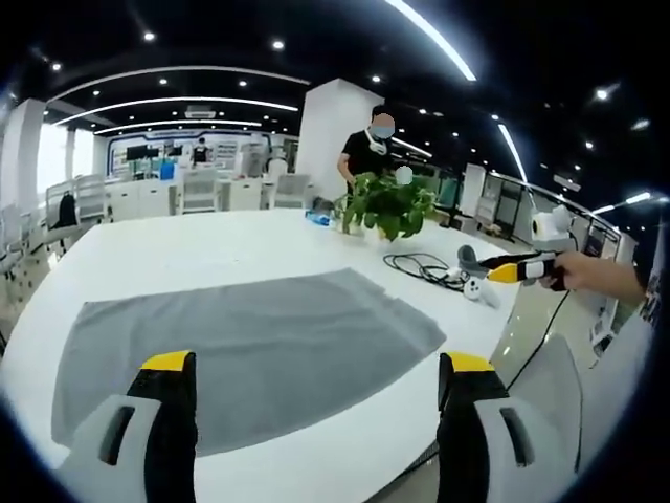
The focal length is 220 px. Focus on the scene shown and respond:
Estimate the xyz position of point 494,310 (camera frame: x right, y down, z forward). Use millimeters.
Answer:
(502, 167, 505)

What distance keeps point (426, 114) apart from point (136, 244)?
4.883m

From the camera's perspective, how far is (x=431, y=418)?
219 mm

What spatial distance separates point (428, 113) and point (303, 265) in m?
4.552

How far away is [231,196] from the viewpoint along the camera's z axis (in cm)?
254.2

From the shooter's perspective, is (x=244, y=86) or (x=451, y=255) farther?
(x=244, y=86)

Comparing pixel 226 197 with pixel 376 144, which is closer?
pixel 376 144

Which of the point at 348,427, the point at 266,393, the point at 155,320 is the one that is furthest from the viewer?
the point at 155,320

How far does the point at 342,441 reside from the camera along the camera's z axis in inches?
7.47

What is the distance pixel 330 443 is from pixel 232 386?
0.144 m

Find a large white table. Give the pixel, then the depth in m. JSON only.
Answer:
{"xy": [209, 246], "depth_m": 0.639}

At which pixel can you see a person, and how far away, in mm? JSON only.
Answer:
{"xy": [366, 152], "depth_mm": 1701}

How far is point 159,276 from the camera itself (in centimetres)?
43.3

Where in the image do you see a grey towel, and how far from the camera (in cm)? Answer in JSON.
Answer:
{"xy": [251, 351], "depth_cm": 30.2}

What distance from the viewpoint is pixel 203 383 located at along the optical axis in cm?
22.5

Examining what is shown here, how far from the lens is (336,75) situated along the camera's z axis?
295.2 cm

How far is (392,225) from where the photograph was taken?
73.6 cm

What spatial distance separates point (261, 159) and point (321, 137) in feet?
3.495

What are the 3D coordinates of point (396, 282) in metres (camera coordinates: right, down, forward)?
(0.196, 0.078, 0.601)

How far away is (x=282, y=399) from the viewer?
235mm
